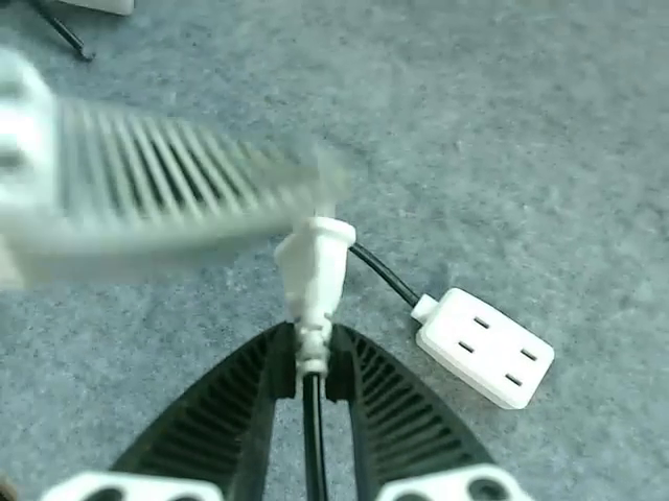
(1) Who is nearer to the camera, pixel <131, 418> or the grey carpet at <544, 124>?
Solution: pixel <131, 418>
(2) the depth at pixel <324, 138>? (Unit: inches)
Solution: 9.5
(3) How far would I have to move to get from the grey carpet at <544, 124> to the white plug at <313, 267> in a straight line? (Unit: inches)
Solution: 7.3
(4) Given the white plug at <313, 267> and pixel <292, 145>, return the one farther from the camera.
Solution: pixel <292, 145>
